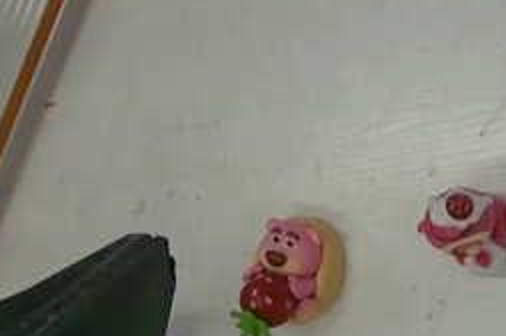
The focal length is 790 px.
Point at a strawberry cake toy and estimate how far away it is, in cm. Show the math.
Pixel: (295, 279)
Endpoints: (280, 324), (311, 219)
Size in the image = sqrt((311 - 280)^2 + (324 - 219)^2) = 109 px
True size ≈ 6.2 cm
Depth = focal length * true size / size in the image = 790 * 6.2 / 109 = 44.9 cm
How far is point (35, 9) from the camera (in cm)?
58.8
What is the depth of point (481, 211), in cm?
39.9
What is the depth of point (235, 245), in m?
0.498
